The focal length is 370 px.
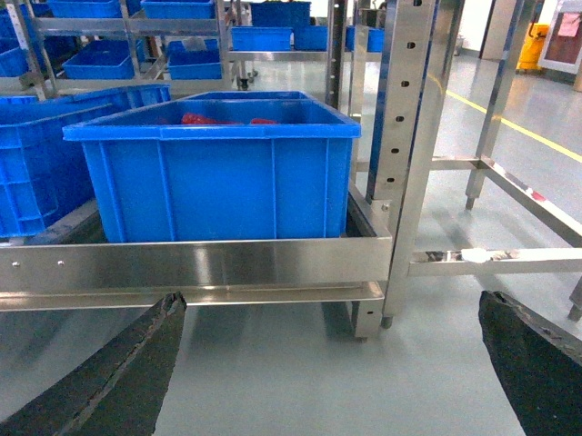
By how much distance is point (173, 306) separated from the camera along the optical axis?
0.295ft

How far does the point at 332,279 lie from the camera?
1.728 ft

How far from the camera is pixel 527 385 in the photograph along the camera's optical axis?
84 millimetres

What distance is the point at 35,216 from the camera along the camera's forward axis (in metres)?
0.536

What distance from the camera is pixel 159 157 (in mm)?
440

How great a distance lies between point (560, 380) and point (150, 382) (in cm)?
8.7

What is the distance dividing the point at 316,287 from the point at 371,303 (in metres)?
0.243

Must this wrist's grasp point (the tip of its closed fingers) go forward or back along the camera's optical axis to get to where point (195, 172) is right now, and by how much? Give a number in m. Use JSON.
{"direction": "forward", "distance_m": 0.354}

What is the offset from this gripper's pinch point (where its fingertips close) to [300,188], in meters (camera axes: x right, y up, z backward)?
(-0.004, 0.071, -0.373)

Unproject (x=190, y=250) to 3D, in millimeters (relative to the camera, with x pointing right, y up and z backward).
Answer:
(-143, -33, -489)

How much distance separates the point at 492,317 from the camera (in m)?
0.096

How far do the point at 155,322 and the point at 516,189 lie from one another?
1.206 m

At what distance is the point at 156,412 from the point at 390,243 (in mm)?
455

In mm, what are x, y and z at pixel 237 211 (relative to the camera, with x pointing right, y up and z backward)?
(-78, 19, -482)

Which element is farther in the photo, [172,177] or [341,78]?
[341,78]

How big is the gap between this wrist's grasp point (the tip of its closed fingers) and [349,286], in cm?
45.6

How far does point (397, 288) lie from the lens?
2.561 ft

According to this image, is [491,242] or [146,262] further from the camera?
[491,242]

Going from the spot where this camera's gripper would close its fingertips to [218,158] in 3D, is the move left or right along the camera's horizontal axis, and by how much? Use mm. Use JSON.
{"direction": "left", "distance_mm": 105}

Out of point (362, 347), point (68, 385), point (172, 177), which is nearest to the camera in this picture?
point (68, 385)

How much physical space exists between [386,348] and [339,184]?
1.528ft

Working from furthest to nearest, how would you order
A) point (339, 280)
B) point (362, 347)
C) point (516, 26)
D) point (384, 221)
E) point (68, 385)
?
point (516, 26) → point (362, 347) → point (384, 221) → point (339, 280) → point (68, 385)

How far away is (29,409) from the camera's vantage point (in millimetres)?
61

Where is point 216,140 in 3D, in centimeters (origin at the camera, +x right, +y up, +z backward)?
(-9.6, 10.3, -43.8)

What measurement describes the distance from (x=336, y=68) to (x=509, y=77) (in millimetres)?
534

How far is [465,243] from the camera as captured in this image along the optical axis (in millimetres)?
1152

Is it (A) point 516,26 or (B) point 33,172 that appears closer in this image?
(B) point 33,172
